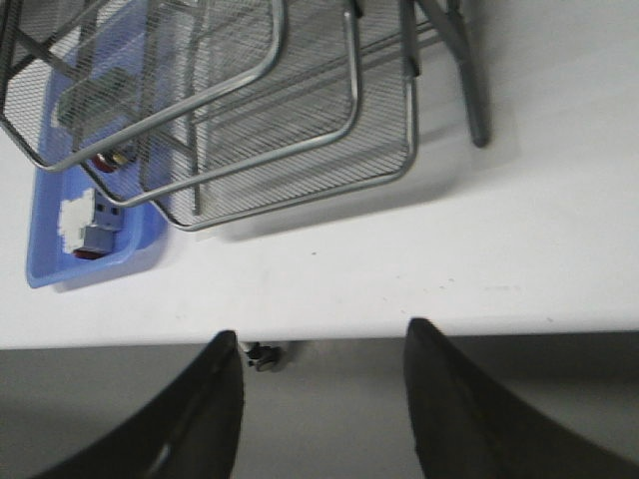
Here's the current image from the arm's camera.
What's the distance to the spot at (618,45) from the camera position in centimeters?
29

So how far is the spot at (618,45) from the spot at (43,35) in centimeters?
39

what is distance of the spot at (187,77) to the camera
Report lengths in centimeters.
27

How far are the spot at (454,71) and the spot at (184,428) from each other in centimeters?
33

